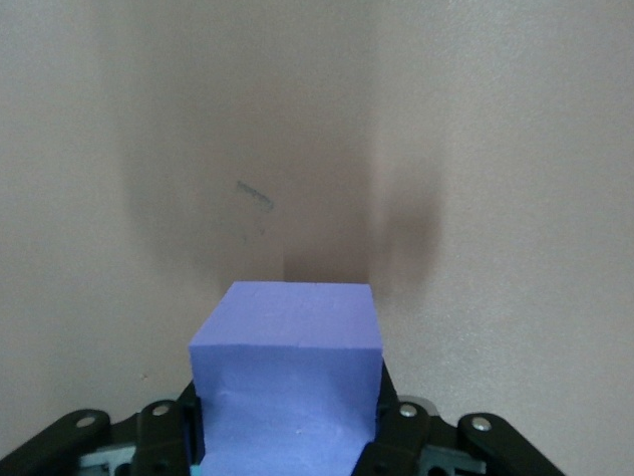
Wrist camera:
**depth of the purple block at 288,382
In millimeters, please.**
Around 118 millimeters.

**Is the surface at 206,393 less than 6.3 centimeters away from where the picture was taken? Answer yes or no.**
No.

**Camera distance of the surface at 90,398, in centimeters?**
Around 22.0 centimeters.

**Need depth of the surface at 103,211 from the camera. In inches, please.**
Around 7.7 inches.

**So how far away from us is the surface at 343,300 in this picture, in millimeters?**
Around 148 millimeters.

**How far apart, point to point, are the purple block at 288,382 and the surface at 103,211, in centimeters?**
Around 13.7 centimeters.

